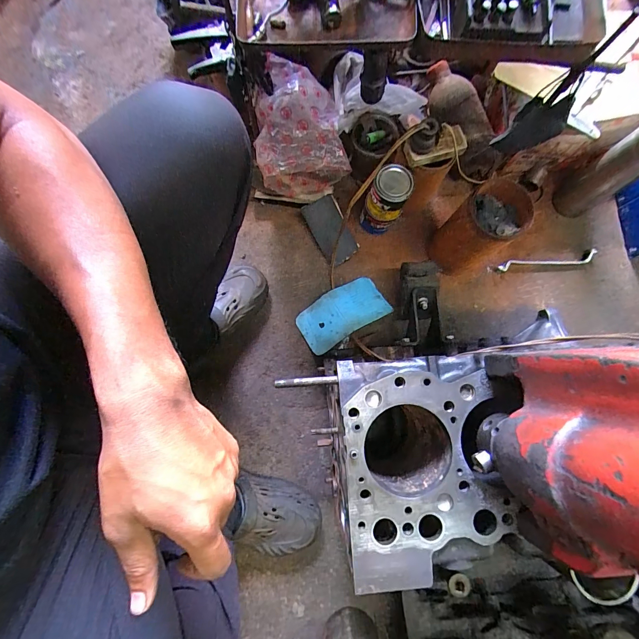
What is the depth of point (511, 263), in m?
0.709
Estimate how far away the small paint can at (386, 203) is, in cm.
65.4
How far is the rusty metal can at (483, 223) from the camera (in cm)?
62.3
